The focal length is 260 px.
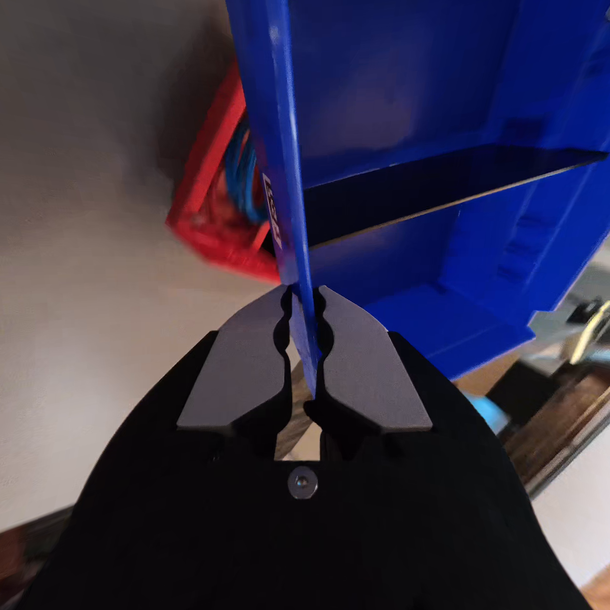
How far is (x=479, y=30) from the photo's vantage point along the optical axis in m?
0.159

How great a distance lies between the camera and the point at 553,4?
151 millimetres

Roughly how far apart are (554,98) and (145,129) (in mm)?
322

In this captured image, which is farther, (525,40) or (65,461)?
(65,461)

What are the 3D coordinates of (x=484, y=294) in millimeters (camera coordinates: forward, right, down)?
(253, 178, -11)

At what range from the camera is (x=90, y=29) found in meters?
0.189

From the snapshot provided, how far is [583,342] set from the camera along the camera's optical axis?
125.5 centimetres

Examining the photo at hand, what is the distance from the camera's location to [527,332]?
232mm

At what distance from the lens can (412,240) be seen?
9.37 inches

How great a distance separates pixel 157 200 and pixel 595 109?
35.9 cm

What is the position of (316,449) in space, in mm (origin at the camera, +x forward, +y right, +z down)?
(4160, 188, 2347)

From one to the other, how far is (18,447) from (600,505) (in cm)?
437.4

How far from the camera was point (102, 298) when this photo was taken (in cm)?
30.1

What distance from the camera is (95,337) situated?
12.60 inches

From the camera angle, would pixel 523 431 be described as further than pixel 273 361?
Yes

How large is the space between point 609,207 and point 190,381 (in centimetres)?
26.0

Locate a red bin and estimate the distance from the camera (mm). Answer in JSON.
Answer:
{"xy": [214, 198], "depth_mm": 276}
